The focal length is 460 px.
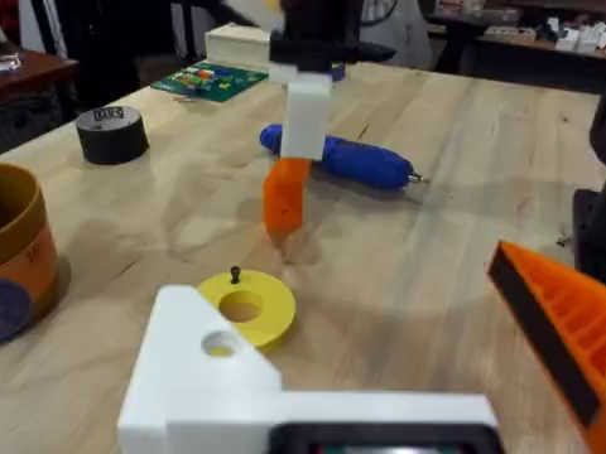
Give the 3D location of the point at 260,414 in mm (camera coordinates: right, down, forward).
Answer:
(-9, 40, 98)

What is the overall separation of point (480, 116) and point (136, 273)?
59.1 cm

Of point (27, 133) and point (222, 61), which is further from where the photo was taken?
point (27, 133)

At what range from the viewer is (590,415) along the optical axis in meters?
0.142

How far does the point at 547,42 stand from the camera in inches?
62.71

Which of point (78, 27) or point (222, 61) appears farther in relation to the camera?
point (78, 27)

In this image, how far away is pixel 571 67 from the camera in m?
1.613

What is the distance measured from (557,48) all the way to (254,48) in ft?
3.754

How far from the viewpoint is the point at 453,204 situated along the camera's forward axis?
1.763 ft

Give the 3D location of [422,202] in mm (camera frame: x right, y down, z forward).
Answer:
(137, -28, 540)

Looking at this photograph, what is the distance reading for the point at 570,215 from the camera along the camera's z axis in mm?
528

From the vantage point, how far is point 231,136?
0.675 meters

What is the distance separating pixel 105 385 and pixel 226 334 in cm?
23.9

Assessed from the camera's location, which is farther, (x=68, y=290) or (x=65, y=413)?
(x=68, y=290)

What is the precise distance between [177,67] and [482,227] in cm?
236.7

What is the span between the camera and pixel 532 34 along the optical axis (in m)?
1.639

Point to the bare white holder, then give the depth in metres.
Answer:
(208, 360), 0.127 metres

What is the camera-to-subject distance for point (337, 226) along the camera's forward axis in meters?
0.496
